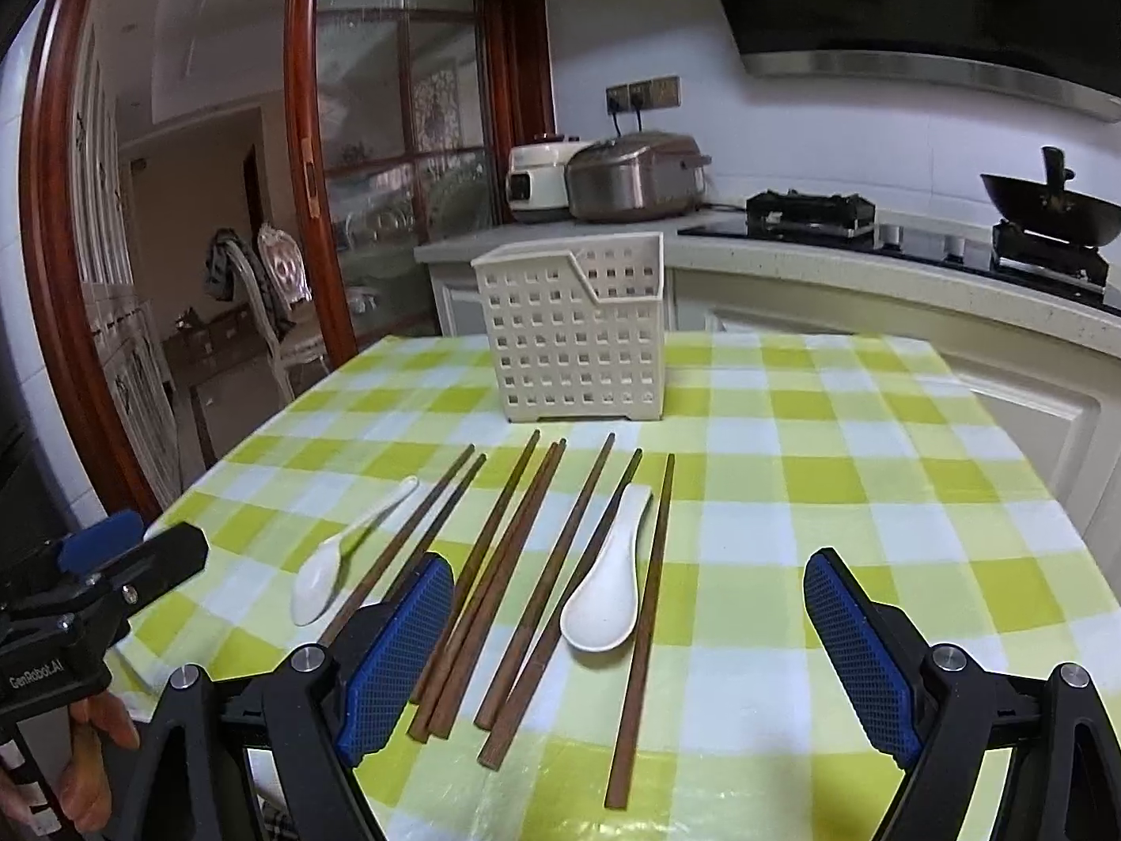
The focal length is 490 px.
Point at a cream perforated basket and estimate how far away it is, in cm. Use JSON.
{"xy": [571, 308], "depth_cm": 37.1}
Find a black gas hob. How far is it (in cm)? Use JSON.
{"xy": [884, 241], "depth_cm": 60.9}
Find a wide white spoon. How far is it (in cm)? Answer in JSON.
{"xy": [316, 577], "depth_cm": 24.7}
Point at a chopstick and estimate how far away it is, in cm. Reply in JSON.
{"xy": [505, 726], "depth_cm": 18.4}
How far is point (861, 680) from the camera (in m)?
0.079
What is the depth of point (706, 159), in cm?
106.3
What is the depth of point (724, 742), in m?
0.174
